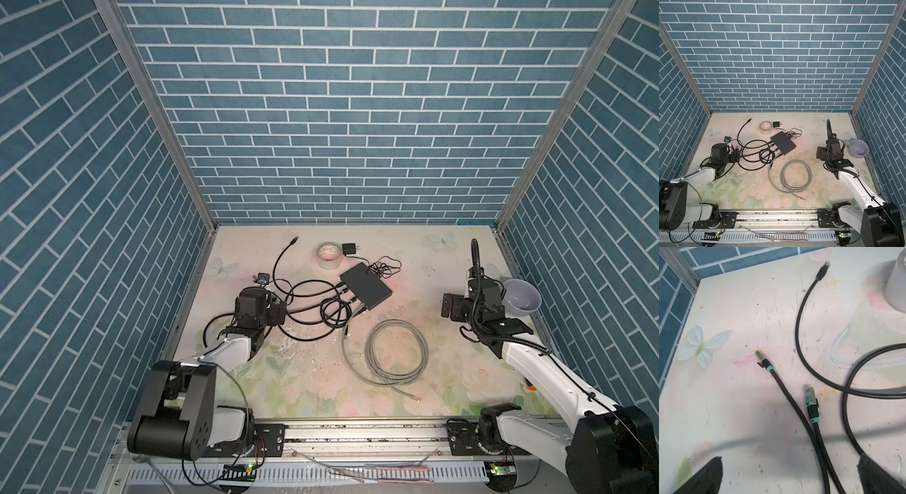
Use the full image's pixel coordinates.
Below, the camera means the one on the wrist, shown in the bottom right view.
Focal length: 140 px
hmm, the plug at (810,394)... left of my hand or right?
Relative to the end effector, the plug at (810,394) falls on the right.
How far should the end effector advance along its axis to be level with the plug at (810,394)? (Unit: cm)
Projected onto the approach axis, the distance from the fingertips to the plug at (810,394) comes to 9.8 cm.
